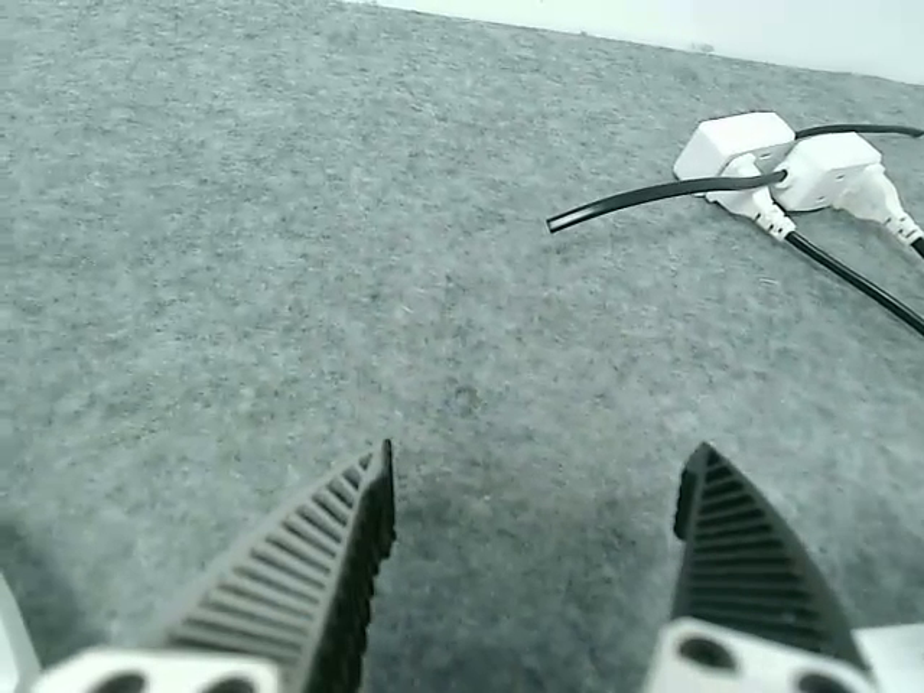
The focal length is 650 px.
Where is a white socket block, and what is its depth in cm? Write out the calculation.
Pixel: (719, 140)
Opposite edges: (685, 149), (793, 138)
Apparent span = √((793 - 685)² + (149 - 138)²) = 109 px
True span ≈ 4.8 cm
Depth = focal length × true span / apparent span = 650 × 4.8 / 109 = 28.6 cm
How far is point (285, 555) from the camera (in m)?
0.09
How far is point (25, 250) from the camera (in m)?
0.22
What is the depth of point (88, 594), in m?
0.16
